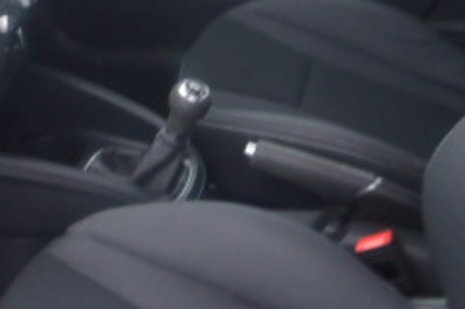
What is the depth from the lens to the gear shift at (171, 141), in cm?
125.7
